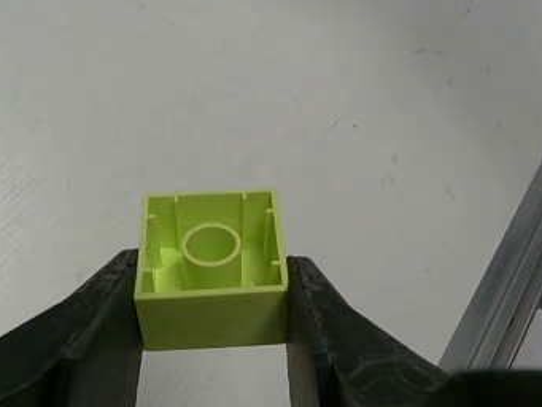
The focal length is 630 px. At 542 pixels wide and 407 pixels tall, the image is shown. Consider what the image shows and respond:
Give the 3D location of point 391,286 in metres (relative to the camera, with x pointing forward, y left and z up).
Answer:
(0.416, -0.079, -0.055)

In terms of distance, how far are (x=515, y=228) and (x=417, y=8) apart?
19.2 cm

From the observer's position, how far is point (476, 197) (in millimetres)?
480

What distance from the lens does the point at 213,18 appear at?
408 millimetres

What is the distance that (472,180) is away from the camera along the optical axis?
0.48m

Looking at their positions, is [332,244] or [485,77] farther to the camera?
[485,77]

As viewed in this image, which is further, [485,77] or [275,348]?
[485,77]

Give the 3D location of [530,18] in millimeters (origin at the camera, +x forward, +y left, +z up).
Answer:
(585, -239, 172)

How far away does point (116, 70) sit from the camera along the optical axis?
36.2 centimetres

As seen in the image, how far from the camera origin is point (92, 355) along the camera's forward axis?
94 millimetres

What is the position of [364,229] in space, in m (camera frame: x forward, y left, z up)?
(0.418, -0.062, -0.017)

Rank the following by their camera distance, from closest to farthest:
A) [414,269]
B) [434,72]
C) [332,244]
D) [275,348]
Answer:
[275,348] < [332,244] < [414,269] < [434,72]

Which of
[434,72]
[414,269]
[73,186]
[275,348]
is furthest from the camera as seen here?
[434,72]

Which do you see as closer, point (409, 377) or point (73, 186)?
point (409, 377)

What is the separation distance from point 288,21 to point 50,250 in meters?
0.23

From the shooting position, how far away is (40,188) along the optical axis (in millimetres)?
321

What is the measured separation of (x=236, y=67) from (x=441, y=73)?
185mm

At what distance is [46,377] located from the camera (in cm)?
7.6

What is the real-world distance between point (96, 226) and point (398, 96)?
252 mm

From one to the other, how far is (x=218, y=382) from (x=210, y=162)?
12.7 centimetres

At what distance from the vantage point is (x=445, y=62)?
0.51m

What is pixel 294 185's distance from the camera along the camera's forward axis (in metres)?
0.40
